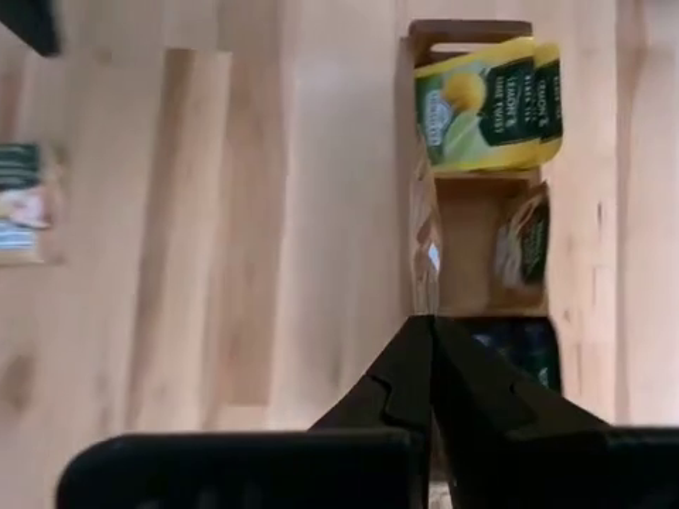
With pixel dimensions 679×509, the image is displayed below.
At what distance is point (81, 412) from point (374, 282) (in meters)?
0.20

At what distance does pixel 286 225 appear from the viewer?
0.30 meters

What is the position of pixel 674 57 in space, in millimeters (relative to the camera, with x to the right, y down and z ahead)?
(238, -141, 301)

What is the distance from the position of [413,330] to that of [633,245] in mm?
268

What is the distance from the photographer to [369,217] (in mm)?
301

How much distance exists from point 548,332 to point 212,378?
7.87 inches

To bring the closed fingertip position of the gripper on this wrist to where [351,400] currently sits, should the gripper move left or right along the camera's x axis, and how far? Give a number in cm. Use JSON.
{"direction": "left", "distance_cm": 2.1}

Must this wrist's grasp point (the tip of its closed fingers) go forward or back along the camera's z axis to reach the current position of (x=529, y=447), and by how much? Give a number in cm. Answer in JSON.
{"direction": "back", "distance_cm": 5.8}

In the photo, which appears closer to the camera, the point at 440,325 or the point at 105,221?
the point at 440,325

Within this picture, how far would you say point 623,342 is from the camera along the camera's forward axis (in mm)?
284

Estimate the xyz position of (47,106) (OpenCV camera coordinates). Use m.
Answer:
(-0.187, -0.095, 0.317)

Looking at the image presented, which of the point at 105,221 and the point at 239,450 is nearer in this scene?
the point at 239,450

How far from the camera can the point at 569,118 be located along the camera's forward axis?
0.986 feet

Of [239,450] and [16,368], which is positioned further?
[16,368]

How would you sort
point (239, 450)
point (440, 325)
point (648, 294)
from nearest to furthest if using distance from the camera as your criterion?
point (239, 450) → point (440, 325) → point (648, 294)

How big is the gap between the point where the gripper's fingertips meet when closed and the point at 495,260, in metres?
0.18

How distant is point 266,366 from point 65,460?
13.0 centimetres

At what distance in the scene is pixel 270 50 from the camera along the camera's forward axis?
315 millimetres

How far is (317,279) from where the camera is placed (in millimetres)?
298

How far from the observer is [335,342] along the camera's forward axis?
29.4 centimetres

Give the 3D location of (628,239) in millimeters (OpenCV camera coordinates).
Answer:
(195, -10, 290)

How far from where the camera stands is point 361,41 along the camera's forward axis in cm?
31.3

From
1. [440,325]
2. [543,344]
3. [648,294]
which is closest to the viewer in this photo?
[440,325]

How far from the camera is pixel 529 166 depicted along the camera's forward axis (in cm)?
23.9

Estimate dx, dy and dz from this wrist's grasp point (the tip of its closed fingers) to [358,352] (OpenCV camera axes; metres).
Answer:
(-0.010, 0.044, 0.185)

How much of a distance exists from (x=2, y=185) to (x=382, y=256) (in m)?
0.24
